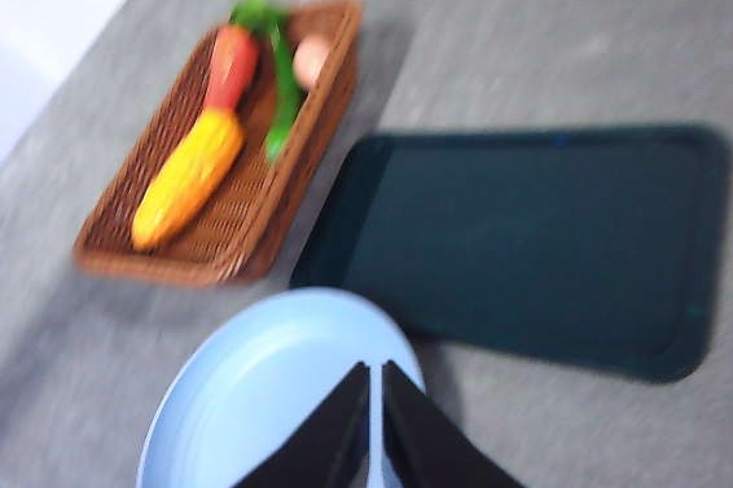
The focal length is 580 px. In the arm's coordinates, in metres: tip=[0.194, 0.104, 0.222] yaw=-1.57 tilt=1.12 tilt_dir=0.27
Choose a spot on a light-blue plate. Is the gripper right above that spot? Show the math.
Light-blue plate: pixel (248, 409)
Going straight down, the gripper lands: below the picture
Offset right in the picture ≈ -0.201 m
Offset up in the picture ≈ 0.101 m
Picture right, in the arm's axes = (cos(yaw), sin(yaw)) = (cos(-1.57), sin(-1.57)) = (0.001, -1.000)
Picture up, in the arm's axes = (-sin(yaw), cos(yaw)) = (1.000, 0.001)
Move = offset right × picture right + offset up × picture up = -0.201 × (0.001, -1.000) + 0.101 × (1.000, 0.001) = (0.101, 0.201) m
New position = tip + move = (0.194, 0.104) + (0.101, 0.201) = (0.295, 0.305) m
Length of the move = √(0.101² + 0.201²) = 0.225 m
Lined up (within 0.02 m)? 0.225 ≥ 0.02, so no
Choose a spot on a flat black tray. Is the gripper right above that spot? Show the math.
Flat black tray: pixel (531, 241)
Going straight down, the gripper lands: below the picture
Offset right in the picture ≈ 0.005 m
Offset up in the picture ≈ 0.166 m
Picture right, in the arm's axes = (cos(yaw), sin(yaw)) = (cos(-1.57), sin(-1.57)) = (0.001, -1.000)
Picture up, in the arm's axes = (-sin(yaw), cos(yaw)) = (1.000, 0.001)
Move = offset right × picture right + offset up × picture up = 0.005 × (0.001, -1.000) + 0.166 × (1.000, 0.001) = (0.166, -0.005) m
New position = tip + move = (0.194, 0.104) + (0.166, -0.005) = (0.360, 0.099) m
Length of the move = √(0.166² + (-0.005)²) = 0.166 m
Lined up (within 0.02 m)? 0.166 ≥ 0.02, so no
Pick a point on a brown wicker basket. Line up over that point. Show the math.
Brown wicker basket: pixel (225, 254)
Going straight down, the gripper lands: below the picture
Offset right in the picture ≈ -0.182 m
Offset up in the picture ≈ 0.181 m
Picture right, in the arm's axes = (cos(yaw), sin(yaw)) = (cos(-1.57), sin(-1.57)) = (0.001, -1.000)
Picture up, in the arm's axes = (-sin(yaw), cos(yaw)) = (1.000, 0.001)
Move = offset right × picture right + offset up × picture up = -0.182 × (0.001, -1.000) + 0.181 × (1.000, 0.001) = (0.181, 0.182) m
New position = tip + move = (0.194, 0.104) + (0.181, 0.182) = (0.375, 0.286) m
Length of the move = √(0.181² + 0.182²) = 0.257 m
Lined up before the move (within 0.02 m)? 0.257 ≥ 0.02, so no
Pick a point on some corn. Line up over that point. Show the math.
Corn: pixel (188, 176)
Going straight down, the gripper lands: below the picture
Offset right in the picture ≈ -0.249 m
Offset up in the picture ≈ 0.291 m
Picture right, in the arm's axes = (cos(yaw), sin(yaw)) = (cos(-1.57), sin(-1.57)) = (0.001, -1.000)
Picture up, in the arm's axes = (-sin(yaw), cos(yaw)) = (1.000, 0.001)
Move = offset right × picture right + offset up × picture up = -0.249 × (0.001, -1.000) + 0.291 × (1.000, 0.001) = (0.291, 0.249) m
New position = tip + move = (0.194, 0.104) + (0.291, 0.249) = (0.485, 0.353) m
Length of the move = √(0.291² + 0.249²) = 0.383 m
Lined up before the move (within 0.02 m)? 0.383 ≥ 0.02, so no
